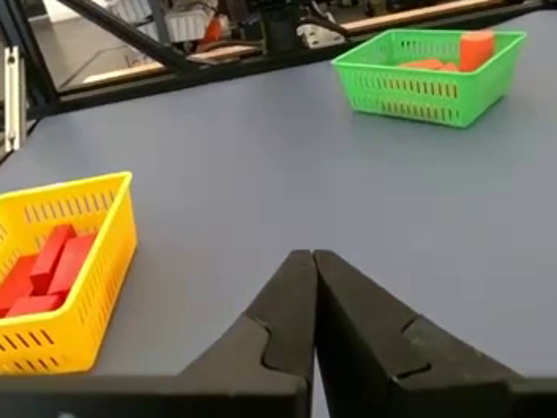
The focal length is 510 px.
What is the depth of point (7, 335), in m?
0.257
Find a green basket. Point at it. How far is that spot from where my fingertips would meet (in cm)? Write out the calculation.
Where the fingertips would meet: pixel (311, 268), depth ≈ 10.9 cm
Green basket: pixel (425, 89), depth ≈ 44.5 cm
Ahead = object depth - fingertip depth = 44.5 - 10.9 = 33.6 cm
Right of the fingertips ≈ 13.2 cm
Down from the fingertips ≈ -9.9 cm
Distance = sqrt(ahead^2 + right^2 + down^2) = sqrt(33.6^2 + 13.2^2 + (-9.9)^2) = 37.4 cm
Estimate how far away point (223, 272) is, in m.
0.339
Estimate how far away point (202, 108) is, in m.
0.629
